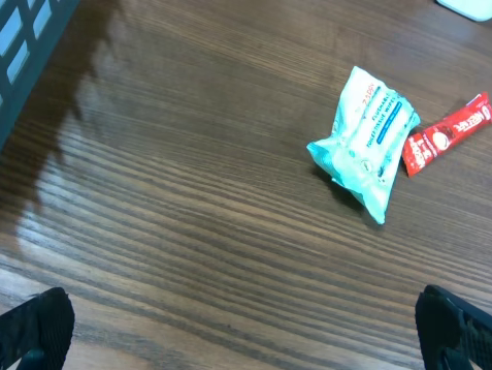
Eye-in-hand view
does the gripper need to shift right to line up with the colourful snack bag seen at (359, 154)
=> Yes
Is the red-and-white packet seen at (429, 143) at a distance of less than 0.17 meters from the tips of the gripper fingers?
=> No
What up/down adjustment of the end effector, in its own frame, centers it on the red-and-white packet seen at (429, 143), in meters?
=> Move 0.028 meters down.
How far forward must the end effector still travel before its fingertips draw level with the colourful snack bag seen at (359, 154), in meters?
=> 0.172 meters more.
